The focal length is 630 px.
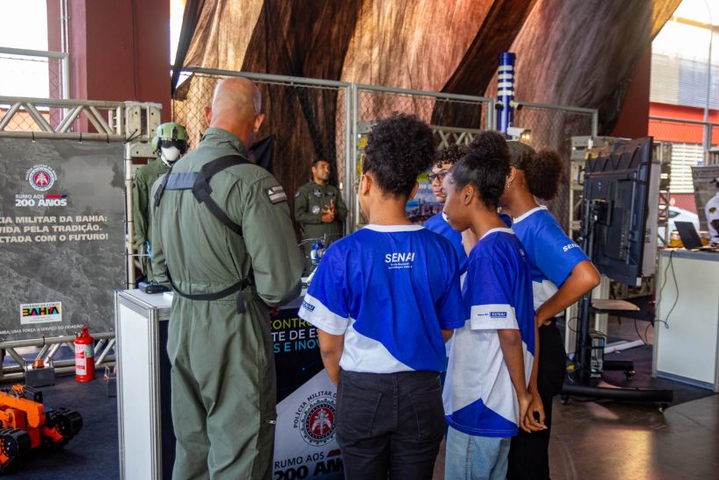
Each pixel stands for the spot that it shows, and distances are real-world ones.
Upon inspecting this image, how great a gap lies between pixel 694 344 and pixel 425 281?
447cm

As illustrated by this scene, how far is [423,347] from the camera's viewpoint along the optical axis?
167 cm

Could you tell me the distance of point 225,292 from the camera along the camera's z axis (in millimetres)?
2054

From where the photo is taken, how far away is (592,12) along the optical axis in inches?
371

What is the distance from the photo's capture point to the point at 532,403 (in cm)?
202

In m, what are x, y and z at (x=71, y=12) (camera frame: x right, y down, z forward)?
(-2.74, -2.16, 5.96)

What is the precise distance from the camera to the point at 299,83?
242 inches

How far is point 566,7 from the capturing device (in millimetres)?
9518

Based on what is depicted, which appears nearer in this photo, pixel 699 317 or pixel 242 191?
pixel 242 191

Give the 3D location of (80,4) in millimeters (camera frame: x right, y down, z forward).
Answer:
(-2574, -2170, 5796)

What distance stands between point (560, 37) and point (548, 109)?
1120 mm

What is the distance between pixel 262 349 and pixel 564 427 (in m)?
2.83

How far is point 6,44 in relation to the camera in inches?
311

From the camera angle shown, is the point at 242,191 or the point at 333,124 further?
the point at 333,124

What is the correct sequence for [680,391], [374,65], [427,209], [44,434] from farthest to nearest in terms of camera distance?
[374,65]
[427,209]
[680,391]
[44,434]

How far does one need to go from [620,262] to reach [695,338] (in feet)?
5.43

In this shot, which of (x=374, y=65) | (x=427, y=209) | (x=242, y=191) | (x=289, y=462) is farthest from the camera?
(x=374, y=65)

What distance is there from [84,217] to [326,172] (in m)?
2.74

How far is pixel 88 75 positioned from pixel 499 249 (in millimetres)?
5145

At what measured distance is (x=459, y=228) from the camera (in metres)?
2.08

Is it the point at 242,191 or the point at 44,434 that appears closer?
the point at 242,191

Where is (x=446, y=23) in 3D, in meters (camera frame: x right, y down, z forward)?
(1.22, -3.04, 8.87)

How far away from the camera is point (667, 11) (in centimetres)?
971
